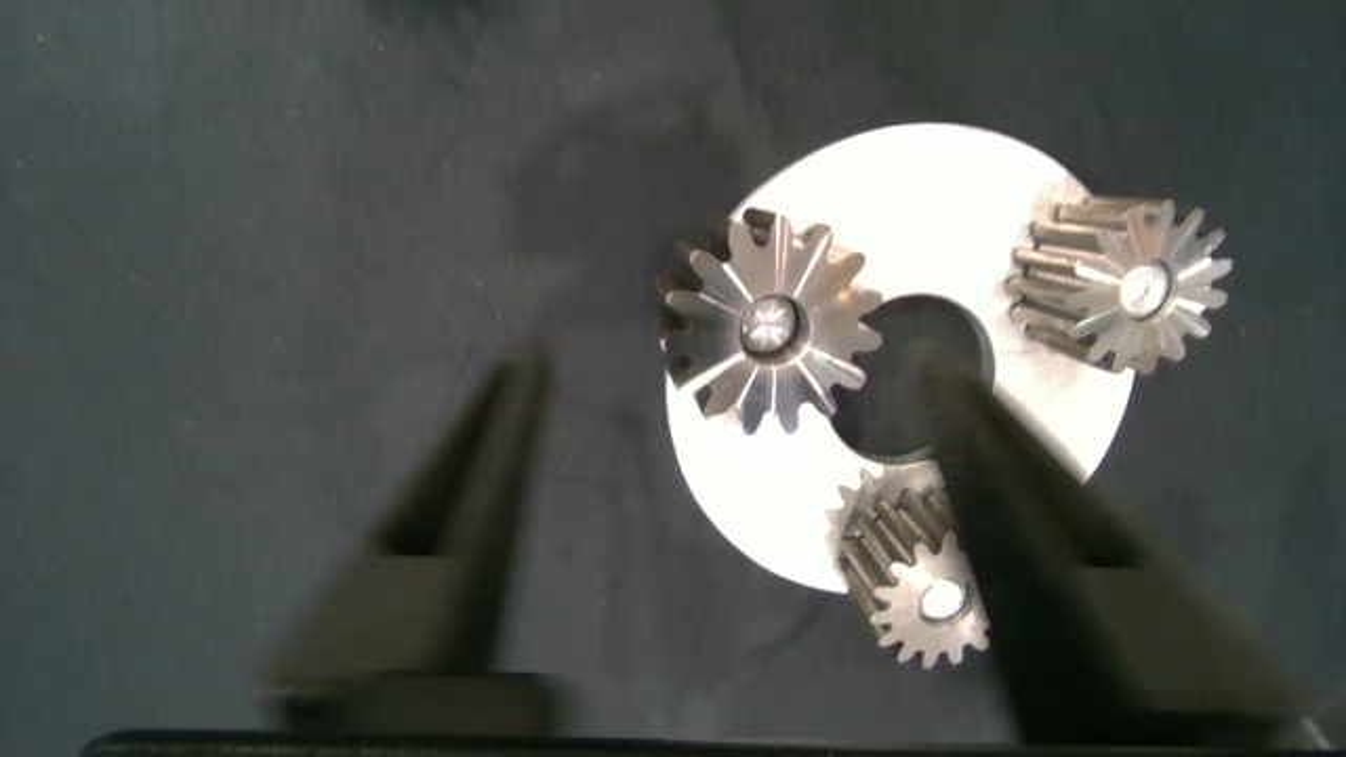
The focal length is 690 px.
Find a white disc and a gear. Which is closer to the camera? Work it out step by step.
White disc: at (922, 190), depth ≈ 18.0 cm
Gear: at (768, 339), depth ≈ 15.8 cm
Depths: 15.8 < 18.0
Closer: gear
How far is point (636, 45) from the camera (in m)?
0.172
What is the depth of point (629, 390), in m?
0.197
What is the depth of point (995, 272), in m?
0.188
